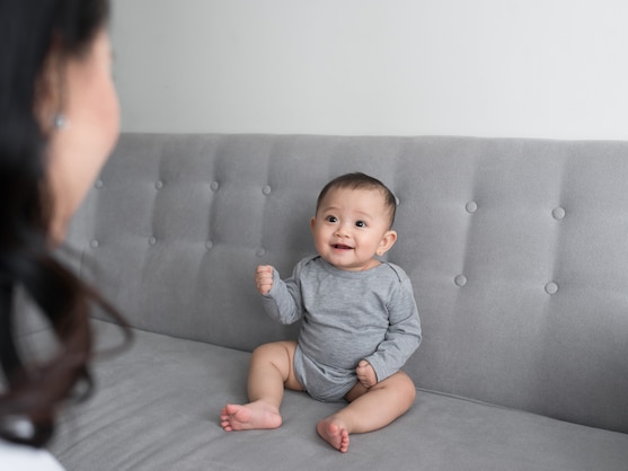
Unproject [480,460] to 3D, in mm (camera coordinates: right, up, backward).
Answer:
(321, -433, -1253)

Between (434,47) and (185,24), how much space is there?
0.98 meters

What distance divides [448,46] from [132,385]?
1.24m

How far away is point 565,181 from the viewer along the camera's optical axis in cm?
153

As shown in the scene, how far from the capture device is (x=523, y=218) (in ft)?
5.12

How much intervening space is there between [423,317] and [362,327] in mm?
159

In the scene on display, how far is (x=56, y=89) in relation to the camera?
524mm

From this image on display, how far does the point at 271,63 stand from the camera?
2167 mm

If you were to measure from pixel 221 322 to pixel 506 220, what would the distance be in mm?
861

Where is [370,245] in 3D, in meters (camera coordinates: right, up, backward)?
(0.14, -0.02, -1.61)

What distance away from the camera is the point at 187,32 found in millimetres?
2356

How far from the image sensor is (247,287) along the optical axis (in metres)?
1.87

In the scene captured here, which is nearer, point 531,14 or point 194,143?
point 531,14

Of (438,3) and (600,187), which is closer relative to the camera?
(600,187)

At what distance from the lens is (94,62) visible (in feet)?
1.91

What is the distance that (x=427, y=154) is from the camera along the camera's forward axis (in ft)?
5.52

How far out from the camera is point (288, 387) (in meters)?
1.65

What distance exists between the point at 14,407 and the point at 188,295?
1481 mm

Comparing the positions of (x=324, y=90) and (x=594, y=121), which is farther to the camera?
(x=324, y=90)

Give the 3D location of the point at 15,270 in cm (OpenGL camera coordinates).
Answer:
(-23, -3, -50)

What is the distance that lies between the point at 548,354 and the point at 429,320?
29cm
